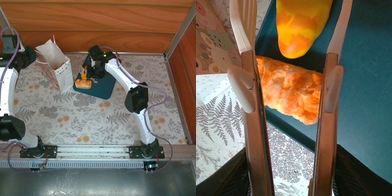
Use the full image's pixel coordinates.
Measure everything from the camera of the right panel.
| Vertical end effector aim correction toward the yellow-orange loaf at pixel (298, 33) (wrist cam) | up |
| depth at the dark teal tray at pixel (378, 81) (centimetres) | 18.1 |
| forward gripper travel left to the plaited roll at pixel (288, 96) (centimetres) | 8.1 |
| the dark teal tray at pixel (378, 81) L/R of the jaws | right |
| the plaited roll at pixel (288, 96) sideways correction (centimetres; use signs: + is right) | -0.3 |
| the yellow-orange loaf at pixel (298, 33) lateral displacement from the gripper axis (centimetres; use signs: + is right) | 0.8 |
